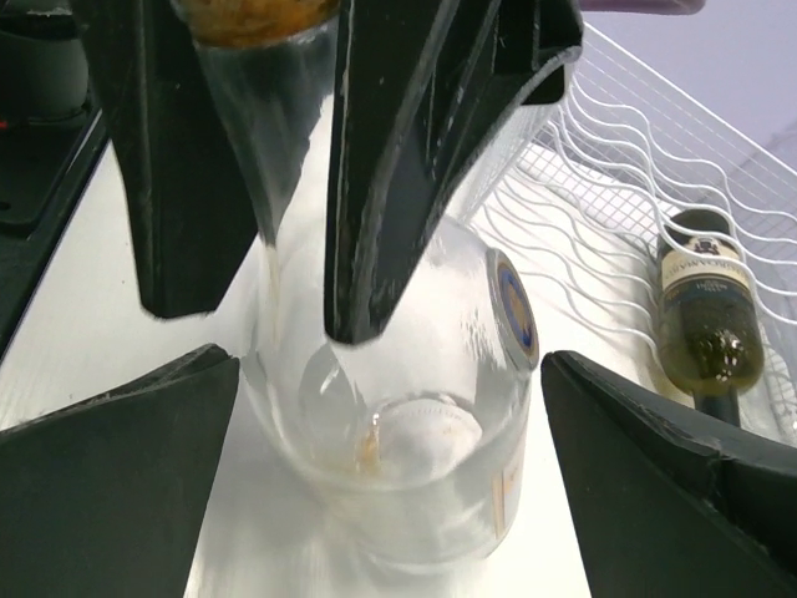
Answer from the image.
(1) Test item: indicate whether the brown crust is located left or right of the gripper.
Solution: left
(2) fingers to the dark bottle how far
Measure in cm. Just the number.
Solution: 36.7
